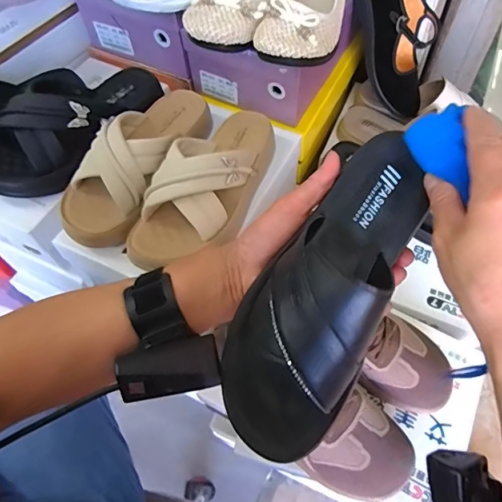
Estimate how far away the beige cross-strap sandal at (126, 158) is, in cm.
50.3
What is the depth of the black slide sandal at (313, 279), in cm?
28.0
